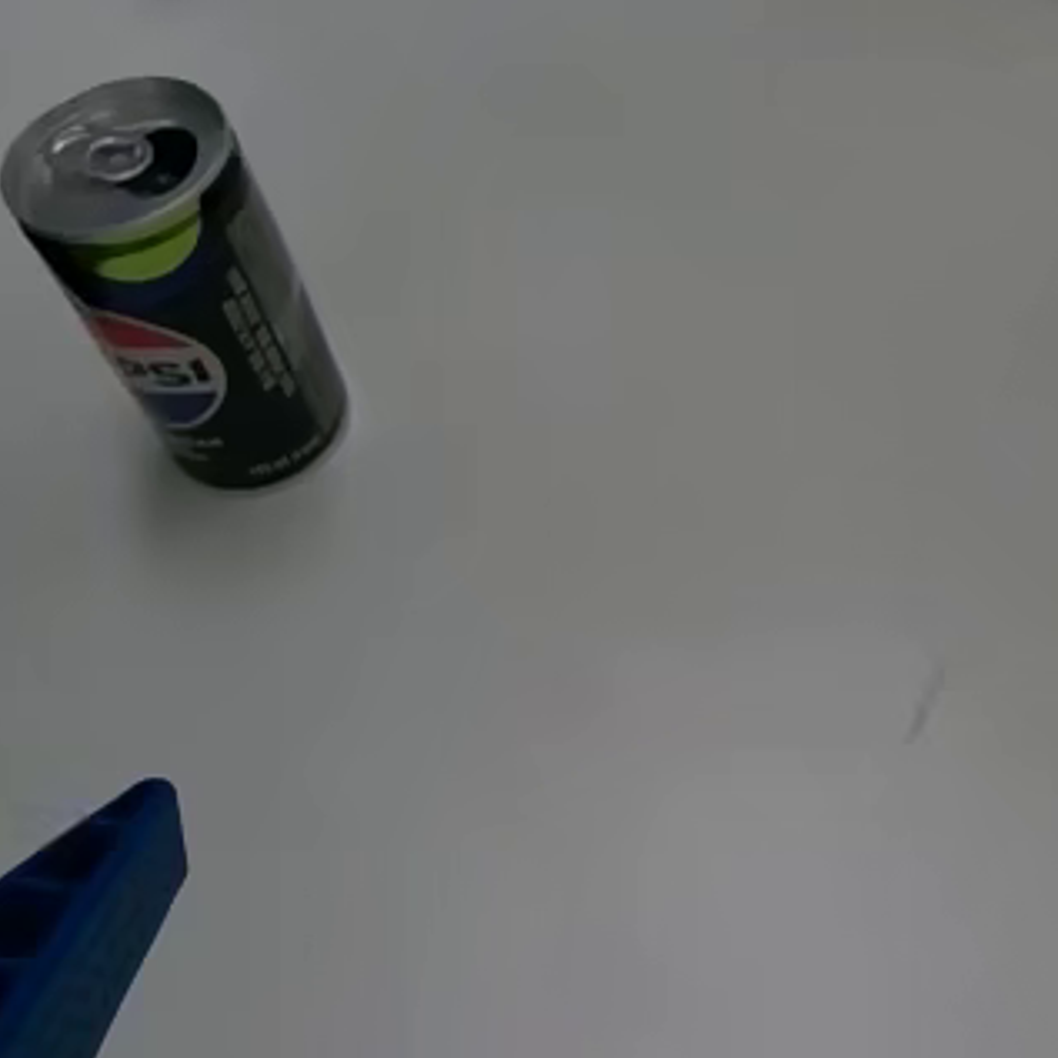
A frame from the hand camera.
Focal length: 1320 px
range to the can	28.1 cm.
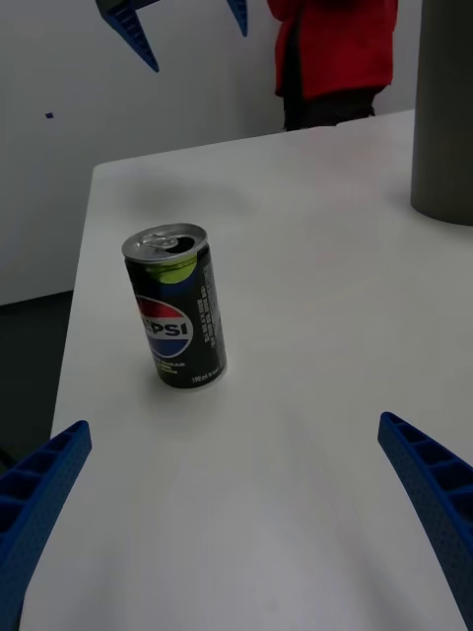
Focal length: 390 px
range to the can	22.1 cm.
